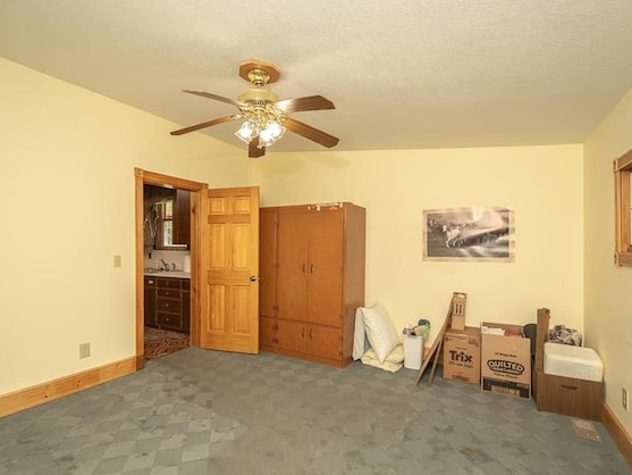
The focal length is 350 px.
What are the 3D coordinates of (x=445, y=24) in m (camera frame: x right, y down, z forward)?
(0.67, -1.11, 1.87)

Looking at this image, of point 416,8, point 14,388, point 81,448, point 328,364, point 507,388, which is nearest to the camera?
point 416,8

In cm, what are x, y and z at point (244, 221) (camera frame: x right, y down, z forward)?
(-87, -20, 425)

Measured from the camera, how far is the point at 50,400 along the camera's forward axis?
9.26ft

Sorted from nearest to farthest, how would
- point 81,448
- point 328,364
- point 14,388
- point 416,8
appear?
point 416,8 → point 81,448 → point 14,388 → point 328,364

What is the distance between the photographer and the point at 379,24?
189 centimetres

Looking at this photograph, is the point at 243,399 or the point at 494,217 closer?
the point at 243,399

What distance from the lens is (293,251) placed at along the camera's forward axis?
4.22 meters

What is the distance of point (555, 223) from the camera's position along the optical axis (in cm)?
383

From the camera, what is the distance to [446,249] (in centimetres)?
416

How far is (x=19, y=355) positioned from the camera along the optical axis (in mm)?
2666

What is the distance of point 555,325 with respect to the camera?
3.73 metres

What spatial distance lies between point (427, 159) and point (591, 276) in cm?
201

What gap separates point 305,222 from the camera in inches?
163

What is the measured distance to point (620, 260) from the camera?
2655 millimetres

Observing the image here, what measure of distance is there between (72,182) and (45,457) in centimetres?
209

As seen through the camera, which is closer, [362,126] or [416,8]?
[416,8]

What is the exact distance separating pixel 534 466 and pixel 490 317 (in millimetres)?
1967

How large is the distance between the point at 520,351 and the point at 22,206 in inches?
172

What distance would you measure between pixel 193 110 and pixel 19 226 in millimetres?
1746

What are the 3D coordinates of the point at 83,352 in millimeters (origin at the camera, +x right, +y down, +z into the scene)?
(-2093, 1035, 3089)

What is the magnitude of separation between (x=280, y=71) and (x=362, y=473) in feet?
8.55

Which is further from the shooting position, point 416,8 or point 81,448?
point 81,448
